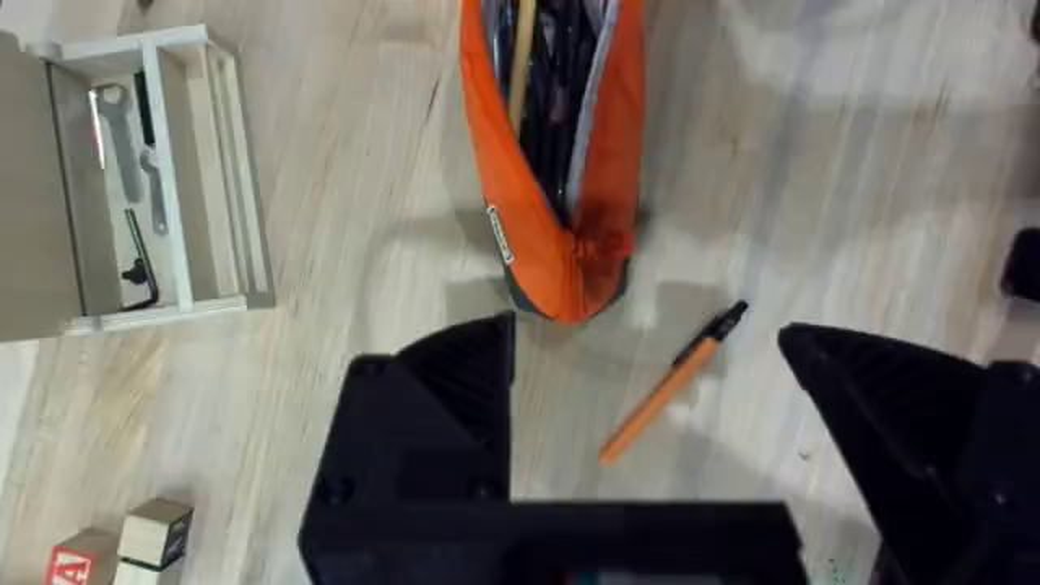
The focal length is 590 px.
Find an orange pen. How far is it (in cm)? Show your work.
Position in the image: (694, 355)
Edge pixels: (600, 457), (745, 302)
Apparent size = √((745 - 600)² + (457 - 302)²) = 212 px
Actual size ≈ 14.7 cm
Distance = focal length · actual size / apparent size = 590 · 14.7 / 212 = 40.9 cm
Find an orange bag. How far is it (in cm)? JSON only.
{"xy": [564, 257], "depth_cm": 32.3}
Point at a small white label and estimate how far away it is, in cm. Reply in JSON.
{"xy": [493, 212], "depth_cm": 35.6}
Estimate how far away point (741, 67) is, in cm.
40.7
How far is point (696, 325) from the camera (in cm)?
41.1
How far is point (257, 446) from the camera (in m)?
0.423
